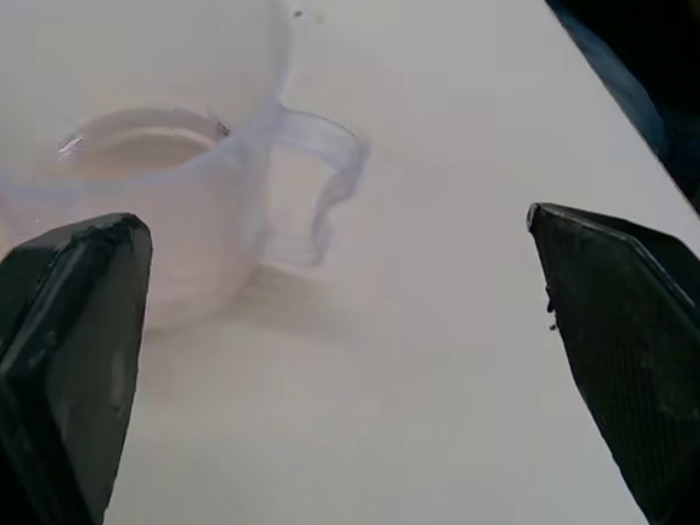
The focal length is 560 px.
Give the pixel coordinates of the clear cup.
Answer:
(102,103)

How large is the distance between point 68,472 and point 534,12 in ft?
0.988

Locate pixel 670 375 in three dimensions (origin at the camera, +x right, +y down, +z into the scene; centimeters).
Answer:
(3.6, 1.3, 6.6)

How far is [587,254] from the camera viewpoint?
0.275 ft

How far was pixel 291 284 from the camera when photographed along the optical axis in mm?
182

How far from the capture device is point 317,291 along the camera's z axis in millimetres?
182

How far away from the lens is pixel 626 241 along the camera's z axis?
76mm

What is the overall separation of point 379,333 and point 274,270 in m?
0.039

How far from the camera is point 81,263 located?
0.067m

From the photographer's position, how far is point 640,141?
0.829 feet

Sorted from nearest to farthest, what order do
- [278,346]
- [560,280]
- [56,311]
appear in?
[56,311] → [560,280] → [278,346]

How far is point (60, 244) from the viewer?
71 mm

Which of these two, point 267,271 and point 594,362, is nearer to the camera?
point 594,362

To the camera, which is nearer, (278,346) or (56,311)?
(56,311)

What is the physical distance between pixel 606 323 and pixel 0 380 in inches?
2.88

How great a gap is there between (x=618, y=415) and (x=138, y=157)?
17.6 centimetres

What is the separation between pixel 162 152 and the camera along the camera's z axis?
20.0 centimetres

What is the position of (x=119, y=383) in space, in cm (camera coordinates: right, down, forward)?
(-3.3, 1.7, 7.8)
